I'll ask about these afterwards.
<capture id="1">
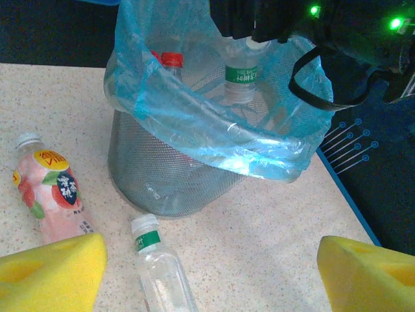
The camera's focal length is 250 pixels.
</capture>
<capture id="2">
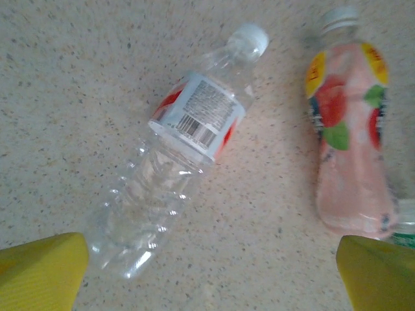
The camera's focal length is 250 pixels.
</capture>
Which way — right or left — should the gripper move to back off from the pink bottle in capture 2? left
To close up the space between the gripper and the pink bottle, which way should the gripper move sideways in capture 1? left
